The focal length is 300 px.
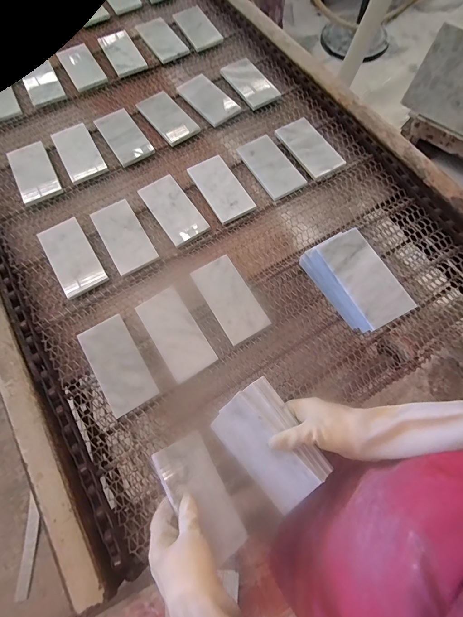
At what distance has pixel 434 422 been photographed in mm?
332

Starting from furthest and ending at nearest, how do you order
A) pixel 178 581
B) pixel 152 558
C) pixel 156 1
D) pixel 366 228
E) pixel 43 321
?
pixel 156 1 > pixel 366 228 > pixel 43 321 > pixel 152 558 > pixel 178 581

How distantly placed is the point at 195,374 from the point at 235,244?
249mm

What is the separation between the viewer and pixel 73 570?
0.39 m

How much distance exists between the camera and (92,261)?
0.55 m

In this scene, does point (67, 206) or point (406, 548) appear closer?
point (406, 548)

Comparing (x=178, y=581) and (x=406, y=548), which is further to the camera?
(x=178, y=581)

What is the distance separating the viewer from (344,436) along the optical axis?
14.60 inches

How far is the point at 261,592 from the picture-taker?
2.662 ft

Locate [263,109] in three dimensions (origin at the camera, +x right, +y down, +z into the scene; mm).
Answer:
(72, -447, 681)

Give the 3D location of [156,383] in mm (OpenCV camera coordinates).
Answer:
(-120, 119, 482)

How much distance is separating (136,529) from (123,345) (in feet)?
0.85

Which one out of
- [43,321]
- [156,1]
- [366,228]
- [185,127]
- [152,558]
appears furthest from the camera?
[156,1]

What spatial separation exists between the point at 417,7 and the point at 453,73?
1217mm

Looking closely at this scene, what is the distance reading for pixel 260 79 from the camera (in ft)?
2.30

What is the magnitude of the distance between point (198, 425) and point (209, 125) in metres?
0.62

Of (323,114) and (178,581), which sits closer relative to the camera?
(178,581)

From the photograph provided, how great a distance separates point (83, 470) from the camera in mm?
440

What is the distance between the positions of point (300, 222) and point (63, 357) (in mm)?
485

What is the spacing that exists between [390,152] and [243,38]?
1.571 feet

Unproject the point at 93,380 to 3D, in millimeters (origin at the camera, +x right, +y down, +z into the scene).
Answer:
(-223, 116, 489)

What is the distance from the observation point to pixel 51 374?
485mm

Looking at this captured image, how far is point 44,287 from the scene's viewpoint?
21.21 inches
